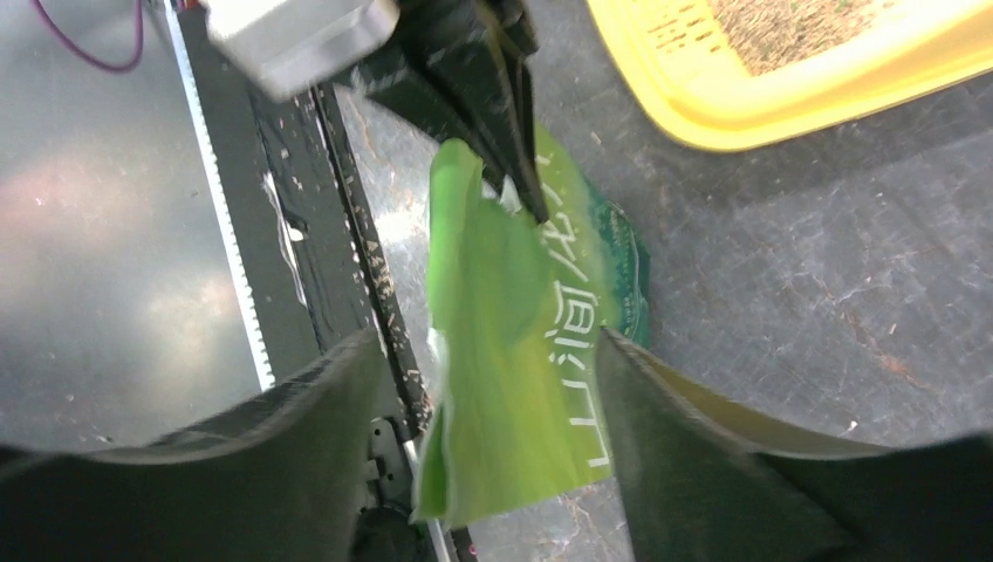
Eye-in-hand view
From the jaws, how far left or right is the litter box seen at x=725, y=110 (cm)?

15.8 cm to the right

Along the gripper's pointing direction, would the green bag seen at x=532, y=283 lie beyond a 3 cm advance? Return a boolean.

true

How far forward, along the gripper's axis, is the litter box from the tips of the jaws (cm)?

21.8 cm

